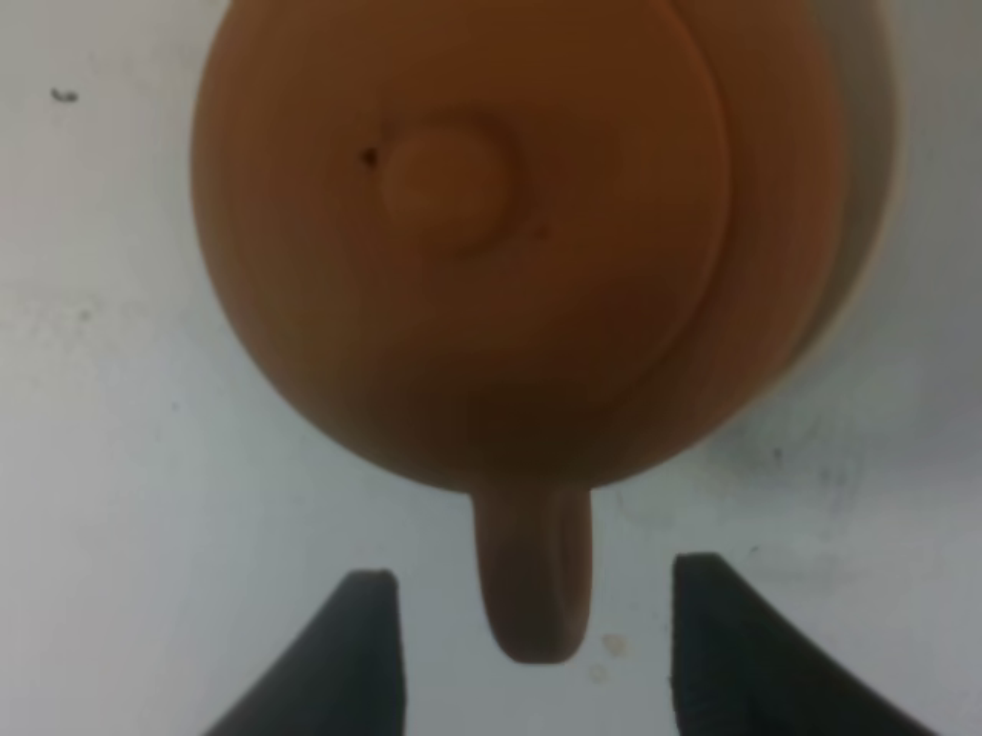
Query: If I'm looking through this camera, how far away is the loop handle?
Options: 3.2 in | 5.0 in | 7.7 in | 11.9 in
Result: 5.0 in
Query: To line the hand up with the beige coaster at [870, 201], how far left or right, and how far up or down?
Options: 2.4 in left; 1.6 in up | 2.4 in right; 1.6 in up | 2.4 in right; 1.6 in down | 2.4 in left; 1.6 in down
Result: 2.4 in right; 1.6 in up
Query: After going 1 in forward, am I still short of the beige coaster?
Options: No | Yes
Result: Yes
